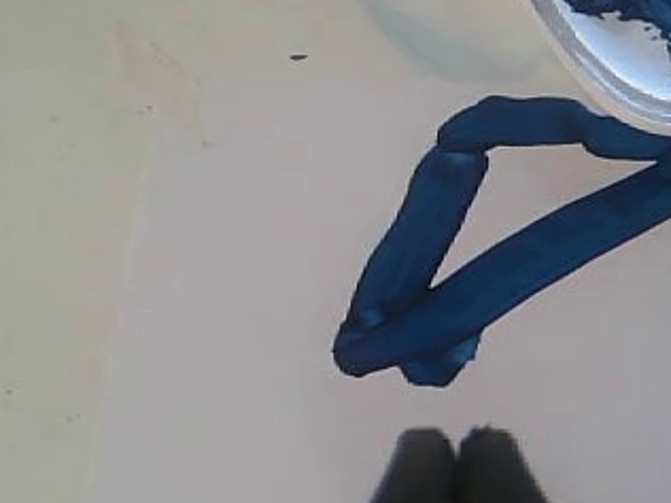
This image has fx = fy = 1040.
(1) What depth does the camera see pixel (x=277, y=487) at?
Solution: 33.7 cm
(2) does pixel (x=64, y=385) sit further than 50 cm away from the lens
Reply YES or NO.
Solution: NO
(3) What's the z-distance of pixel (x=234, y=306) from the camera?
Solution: 37.2 cm
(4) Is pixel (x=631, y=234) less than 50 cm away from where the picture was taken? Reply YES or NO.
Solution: YES
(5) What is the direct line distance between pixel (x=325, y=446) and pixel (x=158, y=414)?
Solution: 5.7 cm
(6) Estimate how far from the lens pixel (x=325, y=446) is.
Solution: 34.3 cm
